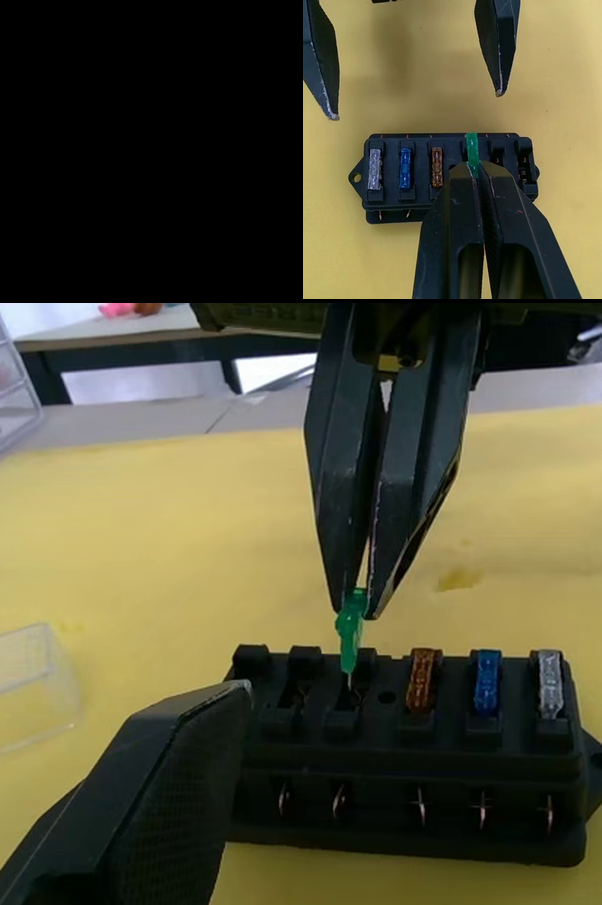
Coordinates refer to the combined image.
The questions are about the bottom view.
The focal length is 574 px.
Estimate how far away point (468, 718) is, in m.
0.131
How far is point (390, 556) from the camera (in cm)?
11.7
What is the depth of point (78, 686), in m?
0.202
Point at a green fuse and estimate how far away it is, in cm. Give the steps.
Position in the image: (350, 635)
Endpoints: (341, 669), (355, 588)
Size in the image = sqrt((355 - 341)^2 + (669 - 588)^2) = 82 px
Actual size: about 1.9 cm
Distance from the camera = focal length * actual size / size in the image = 574 * 1.9 / 82 = 13.3 cm
